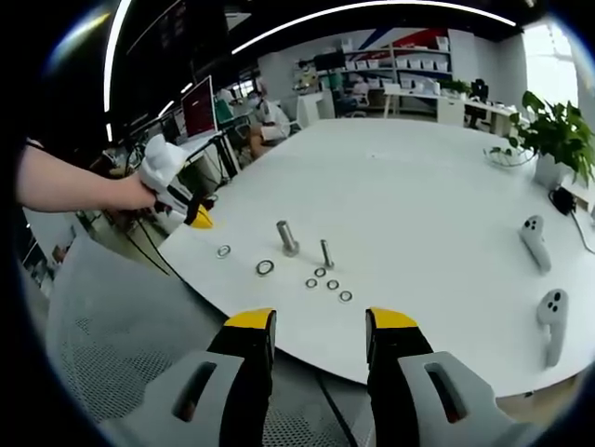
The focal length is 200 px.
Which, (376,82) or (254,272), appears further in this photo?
(376,82)

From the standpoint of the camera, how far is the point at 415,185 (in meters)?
0.437

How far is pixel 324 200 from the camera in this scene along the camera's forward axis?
463mm

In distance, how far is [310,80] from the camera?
3.765 m

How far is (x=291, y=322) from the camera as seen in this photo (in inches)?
10.15

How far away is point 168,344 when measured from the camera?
24.3cm

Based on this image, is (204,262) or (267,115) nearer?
(204,262)

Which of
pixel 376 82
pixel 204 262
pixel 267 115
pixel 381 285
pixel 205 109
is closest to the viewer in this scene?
pixel 381 285

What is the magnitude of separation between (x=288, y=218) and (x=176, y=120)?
5.489 m

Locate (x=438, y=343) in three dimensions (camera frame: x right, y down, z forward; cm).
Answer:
(16.4, 15.4, 18.1)

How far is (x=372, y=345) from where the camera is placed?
0.248ft

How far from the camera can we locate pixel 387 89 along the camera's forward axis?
2151mm

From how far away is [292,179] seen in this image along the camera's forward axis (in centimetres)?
58.1

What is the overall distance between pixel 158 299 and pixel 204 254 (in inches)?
6.57

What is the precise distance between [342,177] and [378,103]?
4.505 m

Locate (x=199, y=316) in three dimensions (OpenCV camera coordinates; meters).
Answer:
(-0.206, 0.168, 0.288)

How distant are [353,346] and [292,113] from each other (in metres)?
2.830

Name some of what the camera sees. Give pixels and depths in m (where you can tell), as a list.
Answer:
- stud [286, 237]: 0.331 m
- potted plant [551, 136]
